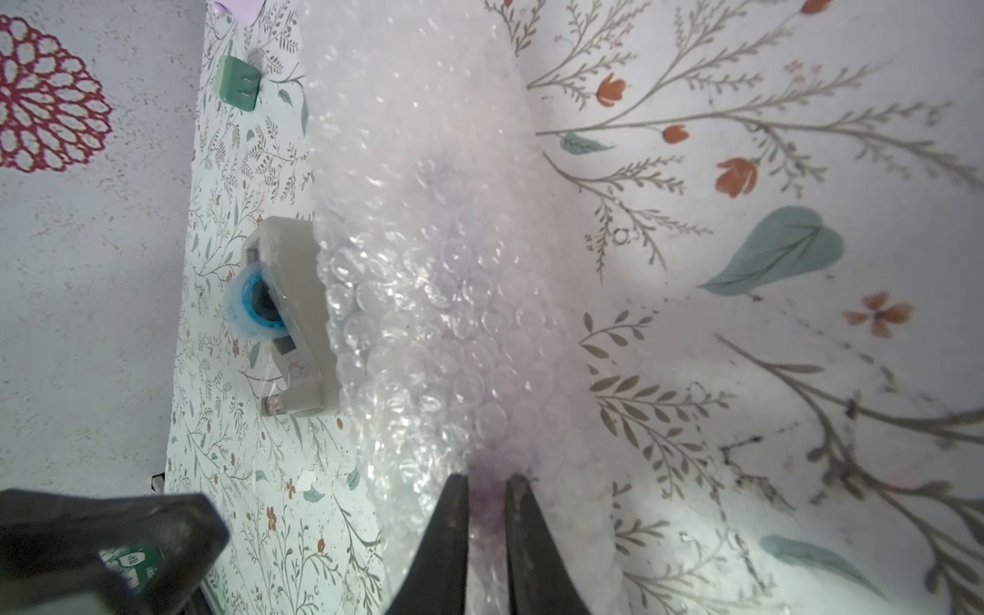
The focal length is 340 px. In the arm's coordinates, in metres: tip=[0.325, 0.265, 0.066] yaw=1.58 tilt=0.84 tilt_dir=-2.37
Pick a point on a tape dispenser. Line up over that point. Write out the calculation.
Tape dispenser: pixel (295, 319)
Where the gripper would land: (497, 493)
Error right in the picture ≈ -0.151 m
Error up in the picture ≈ 0.050 m
Picture right, in the arm's axes = (cos(yaw), sin(yaw)) = (cos(1.58), sin(1.58)) = (-0.009, 1.000)
Picture up, in the arm's axes = (-sin(yaw), cos(yaw)) = (-1.000, -0.009)
Move = error right × picture right + error up × picture up = -0.151 × (-0.009, 1.000) + 0.050 × (-1.000, -0.009) = (-0.049, -0.151) m
Target = tip + move = (0.325, 0.265) + (-0.049, -0.151) = (0.276, 0.114) m
Distance to move = √((-0.049)² + (-0.151)²) = 0.159 m
Lined up before moving (within 0.02 m)? 0.159 ≥ 0.02, so no
